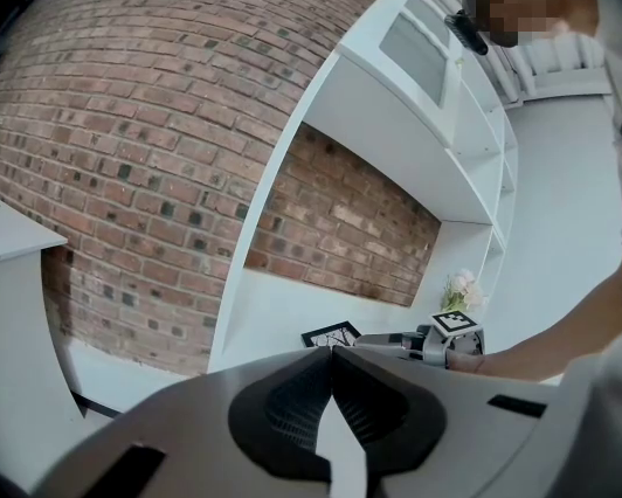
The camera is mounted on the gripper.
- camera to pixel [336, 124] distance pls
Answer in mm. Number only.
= 401
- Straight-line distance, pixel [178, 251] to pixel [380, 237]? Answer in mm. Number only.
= 691
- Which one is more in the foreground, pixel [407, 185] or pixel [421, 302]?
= pixel [407, 185]
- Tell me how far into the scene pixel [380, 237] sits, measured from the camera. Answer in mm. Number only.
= 667
